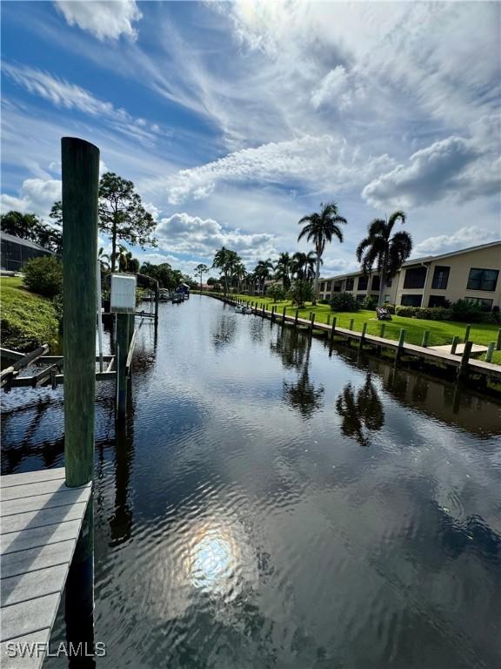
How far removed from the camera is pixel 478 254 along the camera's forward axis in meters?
35.1

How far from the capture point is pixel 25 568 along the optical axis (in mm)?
2480

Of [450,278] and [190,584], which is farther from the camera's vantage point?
[450,278]

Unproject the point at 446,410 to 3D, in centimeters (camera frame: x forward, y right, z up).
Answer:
(1112, 701, -272)

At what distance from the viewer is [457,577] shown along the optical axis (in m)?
4.44

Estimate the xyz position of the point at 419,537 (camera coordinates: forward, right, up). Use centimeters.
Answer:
(511, 277, -332)

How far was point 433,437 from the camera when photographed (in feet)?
29.0

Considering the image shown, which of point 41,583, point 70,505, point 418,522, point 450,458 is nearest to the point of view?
point 41,583

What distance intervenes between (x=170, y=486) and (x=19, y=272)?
36783mm

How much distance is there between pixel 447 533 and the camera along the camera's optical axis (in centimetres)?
522

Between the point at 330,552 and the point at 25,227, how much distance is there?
8466 centimetres

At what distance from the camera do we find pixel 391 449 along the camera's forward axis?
7988mm

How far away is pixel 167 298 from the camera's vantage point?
6138cm

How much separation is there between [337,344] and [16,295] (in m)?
21.2

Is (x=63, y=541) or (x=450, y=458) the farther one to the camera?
(x=450, y=458)

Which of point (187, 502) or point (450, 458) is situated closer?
point (187, 502)

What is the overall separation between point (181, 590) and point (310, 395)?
8.28 meters

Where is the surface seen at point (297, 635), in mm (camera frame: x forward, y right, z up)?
(3576, 535, -3452)

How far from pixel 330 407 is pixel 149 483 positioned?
21.7 ft

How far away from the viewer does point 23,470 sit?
5895 mm

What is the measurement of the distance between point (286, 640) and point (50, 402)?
834 centimetres

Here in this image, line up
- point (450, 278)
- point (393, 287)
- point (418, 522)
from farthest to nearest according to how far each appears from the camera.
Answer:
point (393, 287)
point (450, 278)
point (418, 522)

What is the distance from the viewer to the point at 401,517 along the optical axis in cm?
550
